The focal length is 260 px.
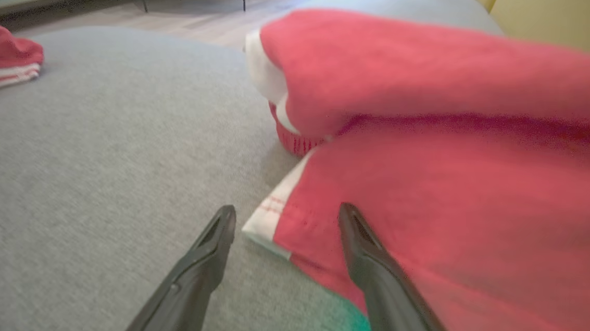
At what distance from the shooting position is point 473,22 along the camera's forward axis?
649 mm

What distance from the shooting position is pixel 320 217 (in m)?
0.11

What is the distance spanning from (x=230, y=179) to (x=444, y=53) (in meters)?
0.11

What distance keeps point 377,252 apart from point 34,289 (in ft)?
0.43

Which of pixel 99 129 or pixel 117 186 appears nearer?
pixel 117 186

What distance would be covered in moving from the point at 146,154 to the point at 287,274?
111 millimetres

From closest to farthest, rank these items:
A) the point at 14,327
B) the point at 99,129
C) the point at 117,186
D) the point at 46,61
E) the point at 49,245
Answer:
the point at 14,327
the point at 49,245
the point at 117,186
the point at 99,129
the point at 46,61

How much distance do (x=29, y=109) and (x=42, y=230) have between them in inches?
5.17

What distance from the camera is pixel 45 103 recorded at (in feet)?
0.62

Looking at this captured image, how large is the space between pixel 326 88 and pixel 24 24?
2.47 meters

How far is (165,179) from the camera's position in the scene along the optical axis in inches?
5.34

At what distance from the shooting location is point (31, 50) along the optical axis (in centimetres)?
22.4

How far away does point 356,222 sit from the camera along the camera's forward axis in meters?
0.09

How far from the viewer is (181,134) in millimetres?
167

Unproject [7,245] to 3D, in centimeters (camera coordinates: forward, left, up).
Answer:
(10.1, 13.0, -3.5)

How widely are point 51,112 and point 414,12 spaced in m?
0.71

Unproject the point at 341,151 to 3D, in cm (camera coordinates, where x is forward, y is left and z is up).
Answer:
(10.7, -1.9, 0.5)

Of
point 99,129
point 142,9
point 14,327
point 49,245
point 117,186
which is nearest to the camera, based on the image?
point 14,327

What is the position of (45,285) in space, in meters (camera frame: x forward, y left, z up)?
(0.090, 0.100, -0.048)

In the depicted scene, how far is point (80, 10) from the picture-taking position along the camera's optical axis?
1.83 m

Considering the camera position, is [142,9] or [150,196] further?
[142,9]

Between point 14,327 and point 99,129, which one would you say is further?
point 99,129

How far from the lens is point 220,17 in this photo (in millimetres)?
1874
